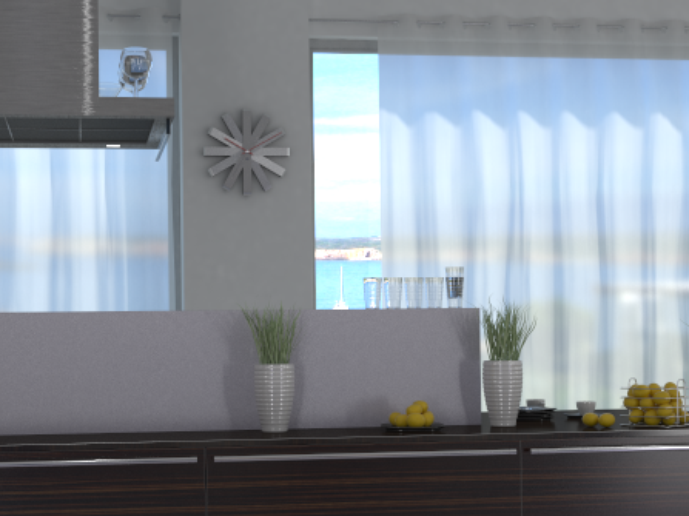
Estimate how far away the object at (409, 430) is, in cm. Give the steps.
Edges: (381, 428), (445, 426)
True span ≈ 23.2 cm
Span in pixels = √((445 - 381)² + (428 - 426)²) = 64 px
Focal length ≈ 1370 px
Distance = focal length · true span / span in pixels = 1370 · 23.2 / 64 = 496.6 cm
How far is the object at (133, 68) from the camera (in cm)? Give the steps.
Edges: (134, 46), (135, 95)
True span ≈ 19.0 cm
Span in pixels = √((135 - 134)² + (95 - 46)²) = 49 px
Distance = focal length · true span / span in pixels = 1370 · 19.0 / 49 = 531.2 cm
